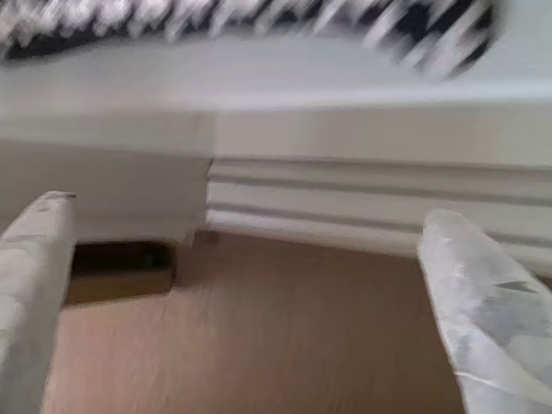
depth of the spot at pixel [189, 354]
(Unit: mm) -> 936 millimeters
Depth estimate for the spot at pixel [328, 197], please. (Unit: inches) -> 28 inches
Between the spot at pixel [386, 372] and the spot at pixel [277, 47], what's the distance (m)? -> 0.44 meters
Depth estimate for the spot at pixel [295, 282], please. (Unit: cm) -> 83 centimeters
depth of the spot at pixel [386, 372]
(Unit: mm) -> 754 millimeters
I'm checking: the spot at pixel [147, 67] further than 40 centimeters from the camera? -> yes
